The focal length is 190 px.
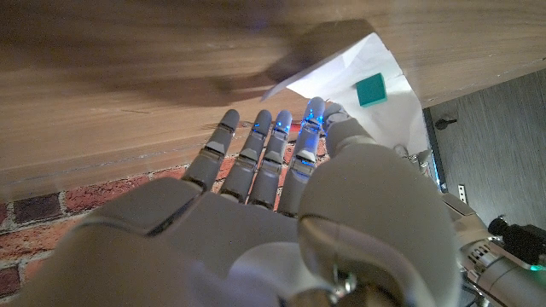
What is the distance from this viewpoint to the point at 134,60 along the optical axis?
0.297 feet

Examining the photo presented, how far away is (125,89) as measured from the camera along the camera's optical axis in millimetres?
114

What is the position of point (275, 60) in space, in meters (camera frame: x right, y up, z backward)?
(0.000, 0.059, -0.123)

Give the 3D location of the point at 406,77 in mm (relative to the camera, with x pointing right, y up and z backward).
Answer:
(162, 96, -237)

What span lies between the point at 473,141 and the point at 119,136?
90.82 inches

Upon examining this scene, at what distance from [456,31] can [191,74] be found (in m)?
0.197

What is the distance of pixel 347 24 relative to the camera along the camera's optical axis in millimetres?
103

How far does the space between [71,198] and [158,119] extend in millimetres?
535

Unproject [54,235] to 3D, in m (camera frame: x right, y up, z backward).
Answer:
(-0.547, -0.172, -0.467)

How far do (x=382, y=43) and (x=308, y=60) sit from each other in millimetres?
52

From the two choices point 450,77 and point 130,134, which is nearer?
point 130,134

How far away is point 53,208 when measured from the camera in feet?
1.544

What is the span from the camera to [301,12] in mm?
86

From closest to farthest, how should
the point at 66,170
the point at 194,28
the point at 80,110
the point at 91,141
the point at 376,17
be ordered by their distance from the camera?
the point at 194,28
the point at 376,17
the point at 80,110
the point at 91,141
the point at 66,170

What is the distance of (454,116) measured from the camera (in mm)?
1696

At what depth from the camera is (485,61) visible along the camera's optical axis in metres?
0.262

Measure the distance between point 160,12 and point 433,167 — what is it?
2.448 metres

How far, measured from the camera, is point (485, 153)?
1.544 metres

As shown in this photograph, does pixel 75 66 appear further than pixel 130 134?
No

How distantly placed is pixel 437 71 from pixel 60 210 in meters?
0.817

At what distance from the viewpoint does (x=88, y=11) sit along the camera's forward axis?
63 mm

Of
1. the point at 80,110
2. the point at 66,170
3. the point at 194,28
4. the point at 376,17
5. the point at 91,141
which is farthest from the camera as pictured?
the point at 66,170

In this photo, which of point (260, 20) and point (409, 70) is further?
point (409, 70)
